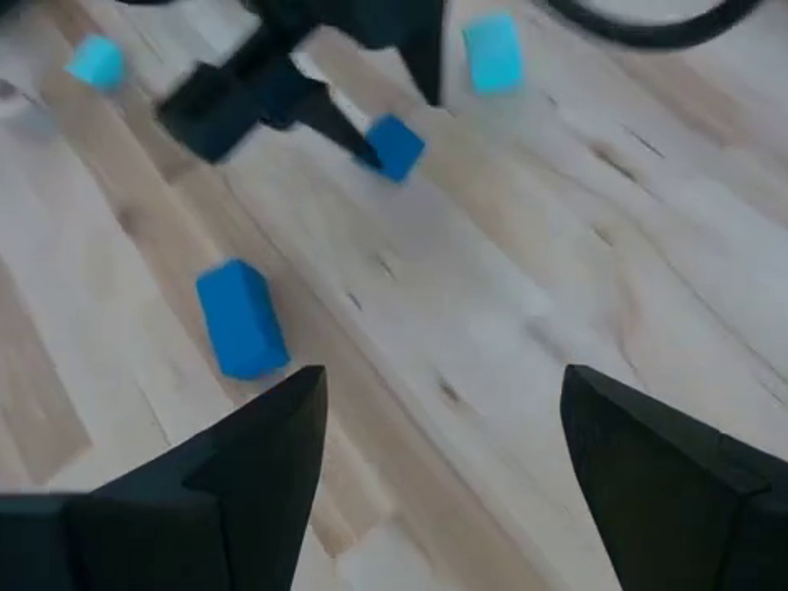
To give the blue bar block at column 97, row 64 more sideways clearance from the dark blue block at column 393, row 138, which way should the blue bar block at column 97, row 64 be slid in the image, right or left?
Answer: Left.
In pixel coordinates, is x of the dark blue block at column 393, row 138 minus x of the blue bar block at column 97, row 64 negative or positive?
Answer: Positive.
